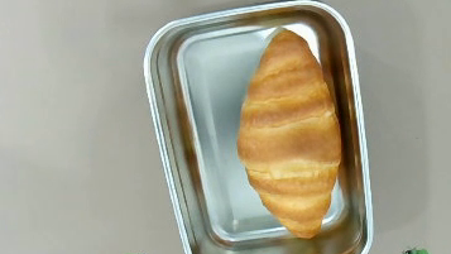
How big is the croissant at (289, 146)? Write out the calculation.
Physical span ~ 13.8 cm
Opposite edges: (289, 30), (289, 229)
Span in the image = 229 - 30 = 199 px
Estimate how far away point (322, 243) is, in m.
0.336
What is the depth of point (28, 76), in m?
0.326
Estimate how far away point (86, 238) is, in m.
0.363
